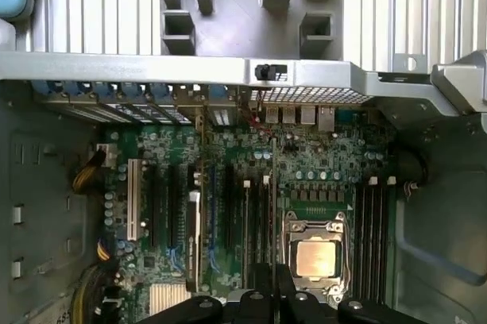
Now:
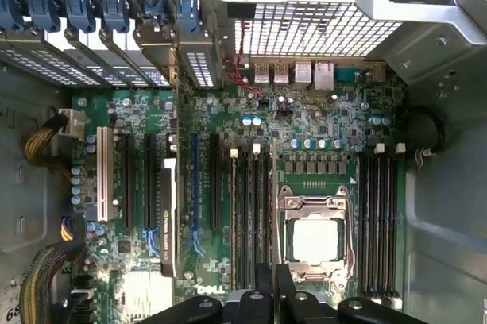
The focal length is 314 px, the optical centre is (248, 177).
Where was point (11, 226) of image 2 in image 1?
[61, 248]
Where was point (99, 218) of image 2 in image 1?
[129, 238]
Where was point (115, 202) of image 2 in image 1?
[143, 224]
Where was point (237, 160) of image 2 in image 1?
[249, 190]
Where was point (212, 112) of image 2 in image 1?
[228, 146]
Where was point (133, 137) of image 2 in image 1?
[159, 167]
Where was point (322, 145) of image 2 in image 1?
[323, 177]
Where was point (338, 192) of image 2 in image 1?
[337, 217]
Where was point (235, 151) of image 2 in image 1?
[248, 182]
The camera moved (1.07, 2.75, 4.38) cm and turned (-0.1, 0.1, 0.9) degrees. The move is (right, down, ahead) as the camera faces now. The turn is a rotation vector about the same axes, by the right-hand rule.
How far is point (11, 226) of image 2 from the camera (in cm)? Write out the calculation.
Same point in image 1: (61, 248)
Lens distortion: small
Without the rotation = (61, 248) rotated by (0.1, -0.1, -0.9) degrees = (61, 250)
Shift in x = 61 − 11 = 50 px
Pixels from centre = 61 − 248 = -187 px
Depth = (focal length × move right − pixels from centre × move ahead) / shift = (314 × 1.07 − (-187) × 4.38) / 50 = (335.98 − (-819.06)) / 50 = 1155.04 / 50 = 23.1 cm
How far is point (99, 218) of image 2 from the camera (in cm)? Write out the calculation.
Same point in image 1: (129, 238)
Lens distortion: small
Without the rotation = (129, 238) rotated by (0.1, -0.1, -0.9) degrees = (129, 239)
Shift in x = 129 − 99 = 30 px
Pixels from centre = 129 − 248 = -119 px
Depth = (focal length × move right − pixels from centre × move ahead) / shift = (314 × 1.07 − (-119) × 4.38) / 30 = (335.98 − (-521.22)) / 30 = 857.2 / 30 = 28.6 cm
